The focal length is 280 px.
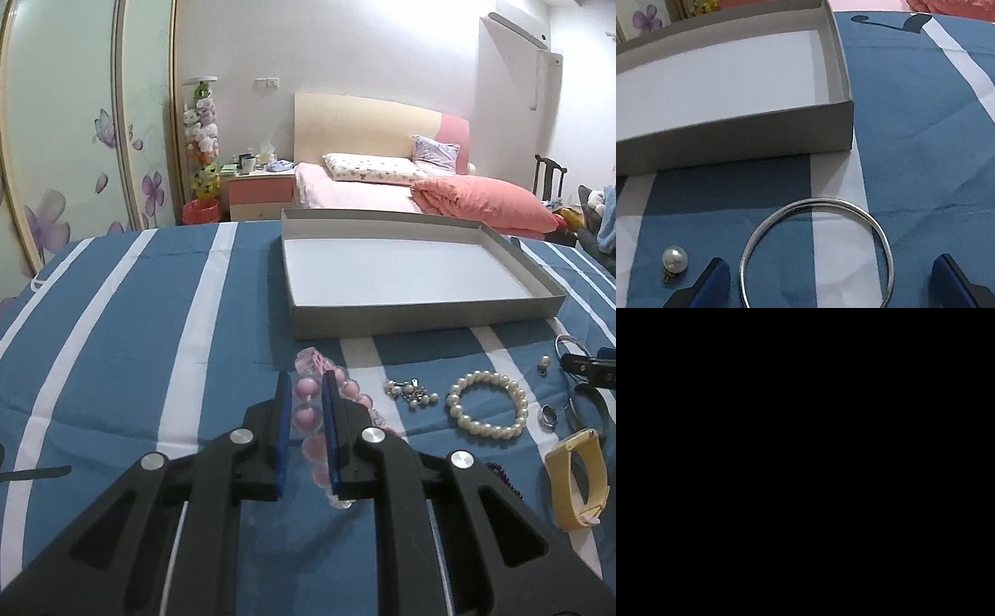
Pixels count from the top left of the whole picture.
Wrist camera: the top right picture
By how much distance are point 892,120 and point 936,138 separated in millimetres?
31

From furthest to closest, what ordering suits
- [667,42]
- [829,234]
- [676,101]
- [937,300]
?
[667,42]
[676,101]
[829,234]
[937,300]

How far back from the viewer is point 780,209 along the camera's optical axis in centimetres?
13.4

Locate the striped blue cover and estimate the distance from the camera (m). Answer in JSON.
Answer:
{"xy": [966, 161], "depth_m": 0.143}

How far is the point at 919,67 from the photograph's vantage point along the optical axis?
0.703ft

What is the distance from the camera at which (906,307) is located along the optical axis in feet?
0.317

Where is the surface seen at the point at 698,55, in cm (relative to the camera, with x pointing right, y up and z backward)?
(-11.7, 10.8, -27.5)

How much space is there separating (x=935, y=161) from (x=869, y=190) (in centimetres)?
4.4

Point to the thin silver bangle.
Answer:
(816, 278)

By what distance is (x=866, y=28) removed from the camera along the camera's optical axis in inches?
10.89

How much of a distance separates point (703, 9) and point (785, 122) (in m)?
2.034

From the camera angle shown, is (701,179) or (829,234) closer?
(829,234)

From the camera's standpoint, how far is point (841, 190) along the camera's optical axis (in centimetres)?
14.0

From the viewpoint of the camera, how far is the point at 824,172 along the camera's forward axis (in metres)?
0.149

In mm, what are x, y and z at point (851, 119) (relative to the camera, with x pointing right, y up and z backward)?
(23, 18, -140)

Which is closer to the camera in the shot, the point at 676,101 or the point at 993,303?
the point at 993,303

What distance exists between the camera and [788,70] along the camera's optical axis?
0.224 meters

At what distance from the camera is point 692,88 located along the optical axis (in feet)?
0.749

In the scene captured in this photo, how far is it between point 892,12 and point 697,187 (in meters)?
0.306
